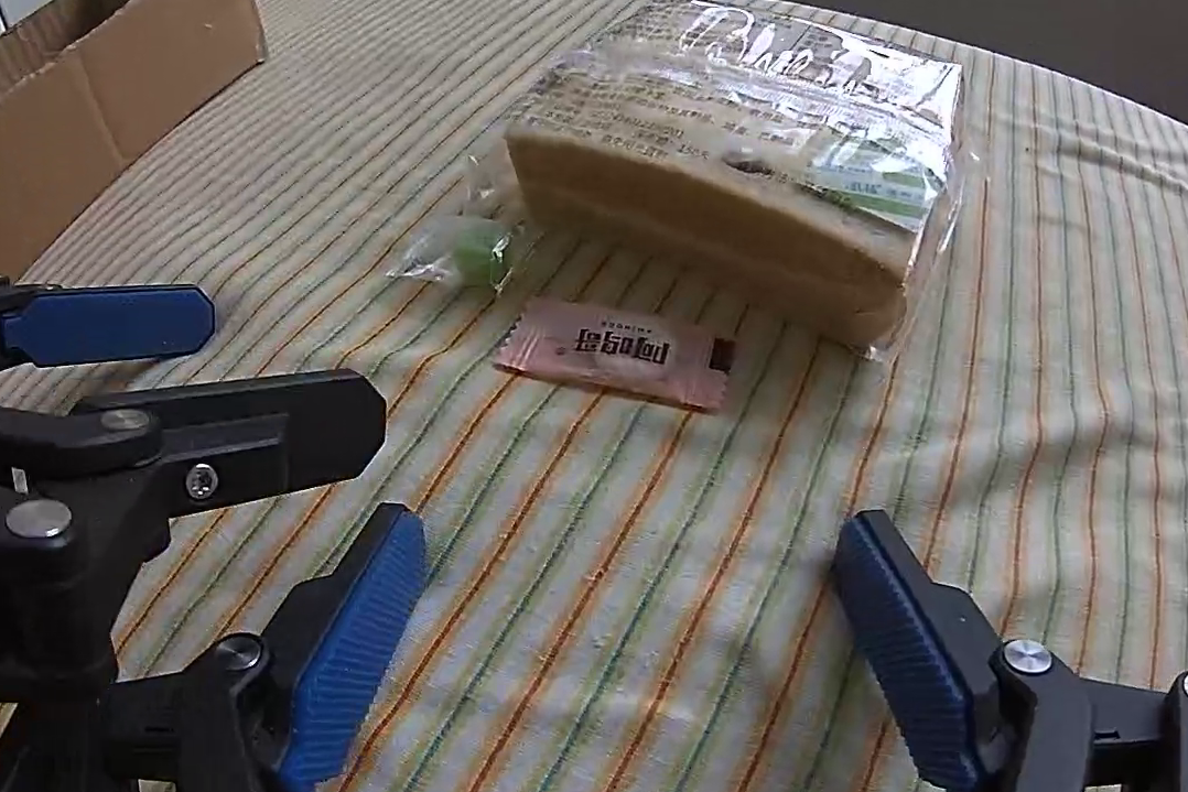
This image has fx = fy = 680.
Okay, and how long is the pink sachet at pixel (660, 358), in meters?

0.049 meters end to end.

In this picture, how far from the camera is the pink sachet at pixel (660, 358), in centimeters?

14.4 centimeters or so.

